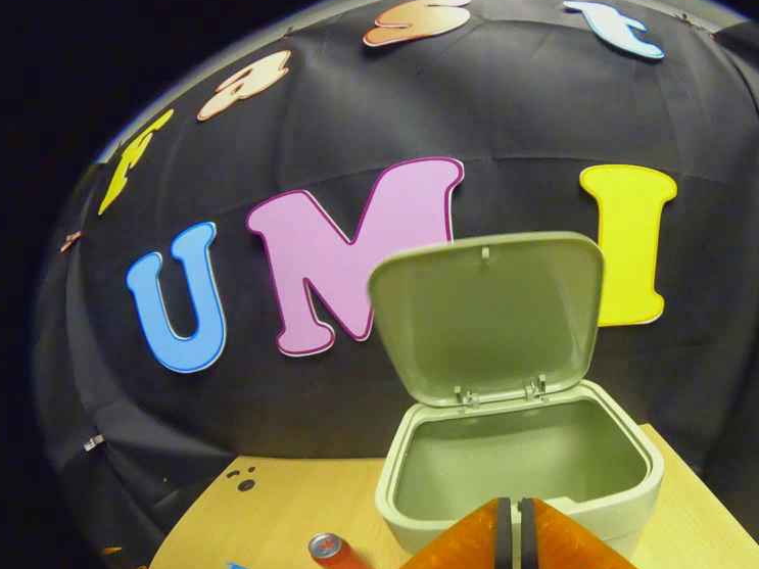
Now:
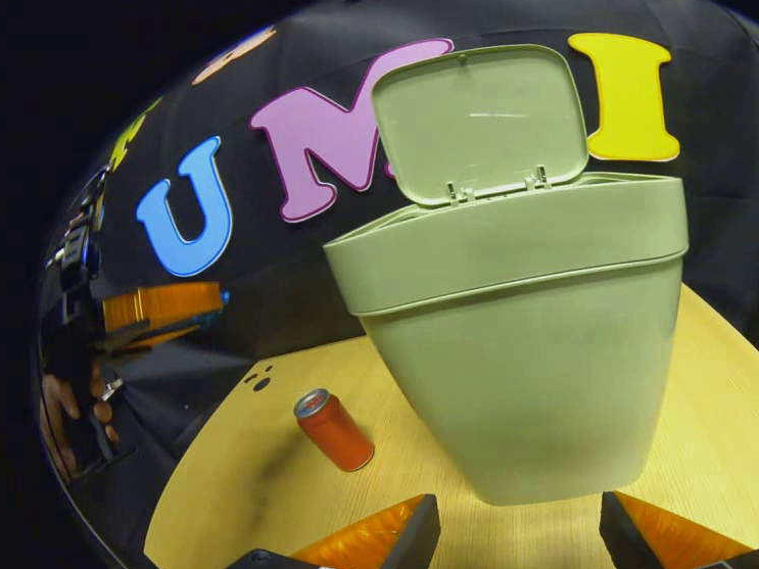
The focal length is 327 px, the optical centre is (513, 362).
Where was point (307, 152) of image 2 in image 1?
[306, 283]
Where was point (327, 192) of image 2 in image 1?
[324, 334]
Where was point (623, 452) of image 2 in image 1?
out of view
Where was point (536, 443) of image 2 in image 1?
out of view
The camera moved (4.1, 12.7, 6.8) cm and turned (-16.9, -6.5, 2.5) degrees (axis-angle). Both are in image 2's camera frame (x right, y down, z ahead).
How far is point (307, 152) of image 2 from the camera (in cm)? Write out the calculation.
Match in image 1: (306, 283)
Lens distortion: too large to triangulate
Estimated depth ≈ 33.1 cm
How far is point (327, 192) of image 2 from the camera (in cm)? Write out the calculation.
Match in image 1: (324, 334)
Lens distortion: too large to triangulate
Estimated depth ≈ 39.7 cm
